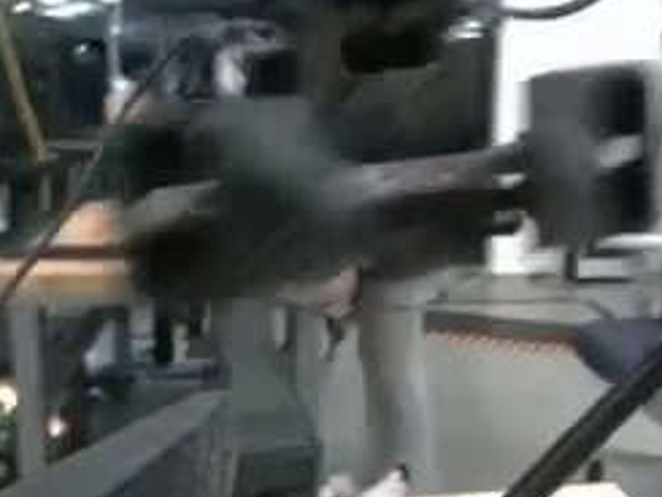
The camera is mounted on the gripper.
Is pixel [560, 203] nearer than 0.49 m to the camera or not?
yep
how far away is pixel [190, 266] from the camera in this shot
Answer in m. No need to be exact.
0.28 m
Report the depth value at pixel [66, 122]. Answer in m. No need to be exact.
3.95 m
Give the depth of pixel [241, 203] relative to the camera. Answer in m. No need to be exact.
0.27 m
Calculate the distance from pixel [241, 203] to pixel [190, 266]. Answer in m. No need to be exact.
0.03 m
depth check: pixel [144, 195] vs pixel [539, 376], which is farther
pixel [539, 376]
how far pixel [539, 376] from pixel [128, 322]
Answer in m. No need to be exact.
1.73 m
